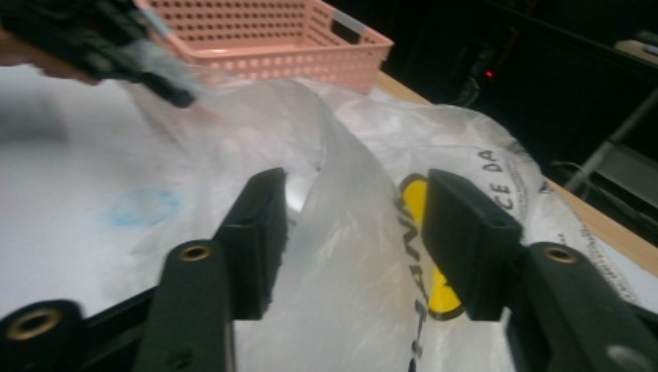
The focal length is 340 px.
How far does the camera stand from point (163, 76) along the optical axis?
0.271m

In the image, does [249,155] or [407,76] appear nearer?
[249,155]

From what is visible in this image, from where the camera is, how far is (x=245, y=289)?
0.077 meters

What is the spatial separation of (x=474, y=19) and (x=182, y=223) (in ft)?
5.183

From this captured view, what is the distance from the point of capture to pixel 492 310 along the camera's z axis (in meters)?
0.081

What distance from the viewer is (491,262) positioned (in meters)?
0.077

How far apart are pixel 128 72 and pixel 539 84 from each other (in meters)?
1.880

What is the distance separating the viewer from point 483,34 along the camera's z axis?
173.8 cm

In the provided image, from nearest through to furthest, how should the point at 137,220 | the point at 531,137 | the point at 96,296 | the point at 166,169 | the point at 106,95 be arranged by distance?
the point at 96,296 → the point at 137,220 → the point at 166,169 → the point at 106,95 → the point at 531,137

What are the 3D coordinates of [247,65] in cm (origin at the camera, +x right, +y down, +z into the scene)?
(-8.7, -13.1, 36.4)

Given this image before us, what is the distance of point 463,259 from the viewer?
0.085 metres

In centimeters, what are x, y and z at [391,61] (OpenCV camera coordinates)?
(28.5, -56.0, 149.5)

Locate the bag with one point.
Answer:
(342,231)

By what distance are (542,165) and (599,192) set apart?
14.35 inches

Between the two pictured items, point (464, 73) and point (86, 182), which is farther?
point (464, 73)

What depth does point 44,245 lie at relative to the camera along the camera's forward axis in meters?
0.239

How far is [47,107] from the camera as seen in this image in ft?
1.146

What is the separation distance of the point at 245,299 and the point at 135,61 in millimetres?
255
